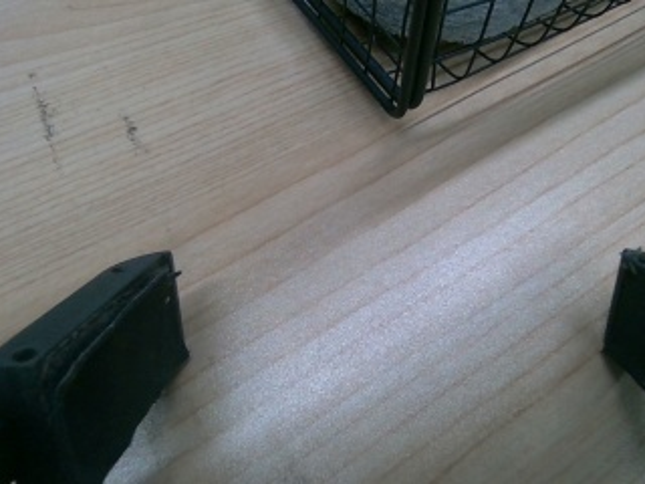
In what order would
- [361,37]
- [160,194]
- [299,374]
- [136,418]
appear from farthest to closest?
[361,37] → [160,194] → [299,374] → [136,418]

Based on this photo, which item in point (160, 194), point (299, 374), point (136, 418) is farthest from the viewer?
point (160, 194)

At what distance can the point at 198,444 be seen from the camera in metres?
0.091

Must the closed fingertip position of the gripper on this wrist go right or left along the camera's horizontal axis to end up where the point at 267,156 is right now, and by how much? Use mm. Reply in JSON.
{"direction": "left", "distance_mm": 31}

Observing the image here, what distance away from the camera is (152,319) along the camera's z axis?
0.075 metres

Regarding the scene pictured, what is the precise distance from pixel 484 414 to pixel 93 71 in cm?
14.7

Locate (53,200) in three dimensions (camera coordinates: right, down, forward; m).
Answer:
(-0.071, -0.011, 0.119)

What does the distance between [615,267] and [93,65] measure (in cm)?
16.1

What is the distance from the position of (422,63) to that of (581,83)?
63 millimetres

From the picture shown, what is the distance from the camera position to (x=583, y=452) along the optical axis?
0.085 metres

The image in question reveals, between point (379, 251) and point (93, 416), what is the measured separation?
0.068m

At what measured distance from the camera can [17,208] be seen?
0.119 metres

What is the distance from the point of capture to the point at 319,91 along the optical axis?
0.132 m

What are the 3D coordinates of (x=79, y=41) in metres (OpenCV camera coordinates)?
(-0.079, -0.066, 0.147)

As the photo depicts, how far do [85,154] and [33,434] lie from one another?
0.091 meters

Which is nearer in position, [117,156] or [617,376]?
[617,376]

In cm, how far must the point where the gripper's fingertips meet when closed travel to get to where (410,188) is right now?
2.3

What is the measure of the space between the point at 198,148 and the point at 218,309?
0.048 m

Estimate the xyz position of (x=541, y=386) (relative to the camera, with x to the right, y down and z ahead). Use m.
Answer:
(0.047, 0.031, 0.091)

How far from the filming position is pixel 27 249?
0.371 ft

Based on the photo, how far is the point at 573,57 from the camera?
5.23 inches

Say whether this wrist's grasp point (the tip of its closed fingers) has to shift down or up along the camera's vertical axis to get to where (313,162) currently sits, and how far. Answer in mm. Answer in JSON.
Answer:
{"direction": "up", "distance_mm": 29}

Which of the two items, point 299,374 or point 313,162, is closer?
point 299,374

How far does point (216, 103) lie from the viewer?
13.2 centimetres

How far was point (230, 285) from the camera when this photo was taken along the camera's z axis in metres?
0.106

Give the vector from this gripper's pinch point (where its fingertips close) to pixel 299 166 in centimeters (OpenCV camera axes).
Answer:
(-2.2, -2.8, 0.8)
